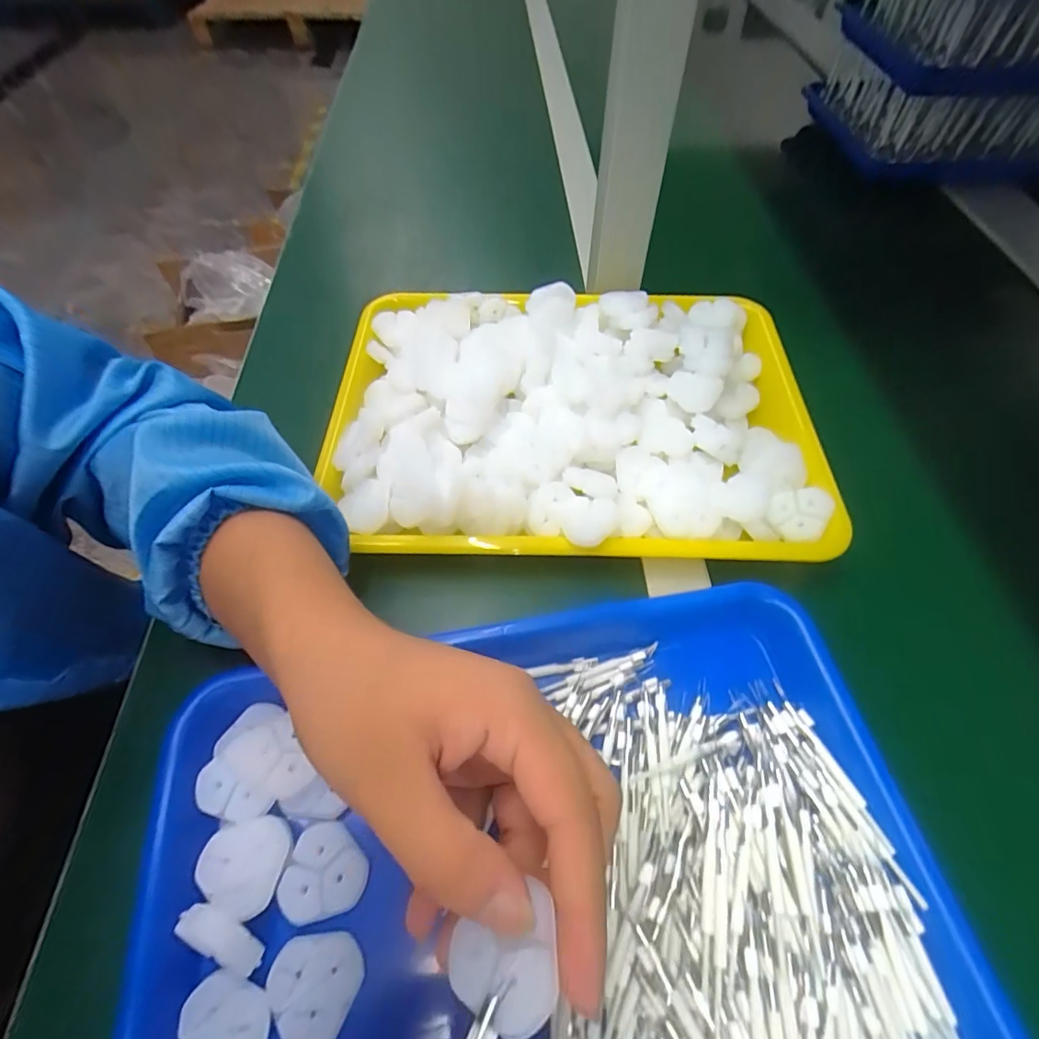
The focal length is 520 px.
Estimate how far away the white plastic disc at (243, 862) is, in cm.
22.7
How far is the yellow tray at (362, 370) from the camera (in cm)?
36.7
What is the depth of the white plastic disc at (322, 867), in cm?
23.1
